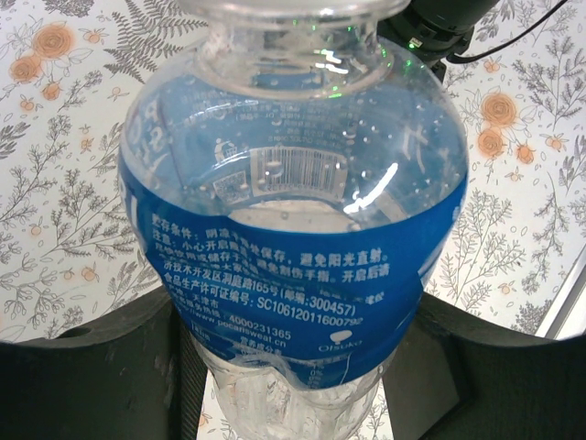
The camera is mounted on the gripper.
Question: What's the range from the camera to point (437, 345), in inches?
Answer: 2.9 inches.

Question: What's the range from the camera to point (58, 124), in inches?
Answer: 14.3 inches.

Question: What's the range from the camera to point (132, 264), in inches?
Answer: 13.4 inches.

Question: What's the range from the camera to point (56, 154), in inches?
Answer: 14.0 inches.

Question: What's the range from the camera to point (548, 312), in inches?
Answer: 13.8 inches.

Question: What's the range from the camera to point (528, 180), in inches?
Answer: 14.7 inches.

